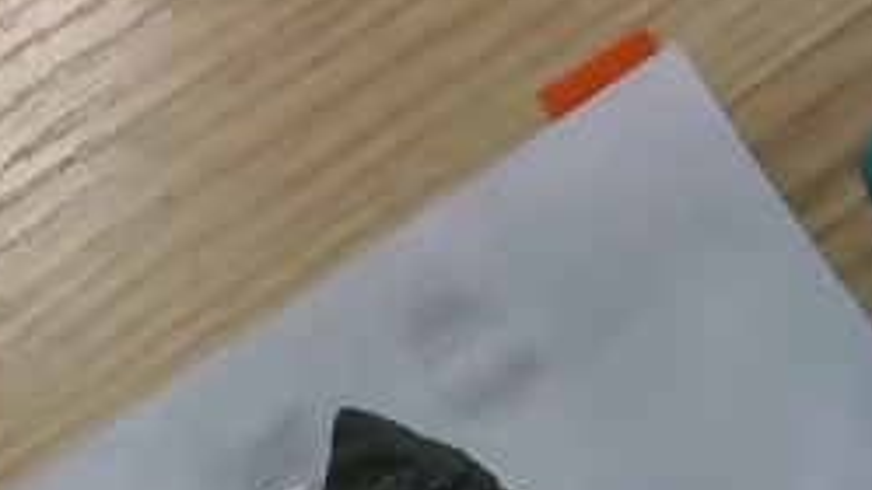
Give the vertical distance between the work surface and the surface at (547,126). It's 0.0 centimeters up.
